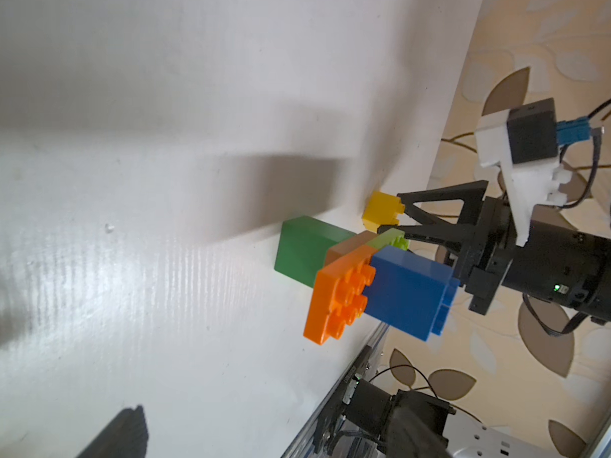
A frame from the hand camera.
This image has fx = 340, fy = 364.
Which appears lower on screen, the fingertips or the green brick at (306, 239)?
In the photo, the fingertips appear lower than the green brick at (306, 239).
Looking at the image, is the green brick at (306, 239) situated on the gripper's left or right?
From what I can see, right.
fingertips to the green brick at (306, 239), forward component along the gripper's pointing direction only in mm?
Around 121 millimetres to go.
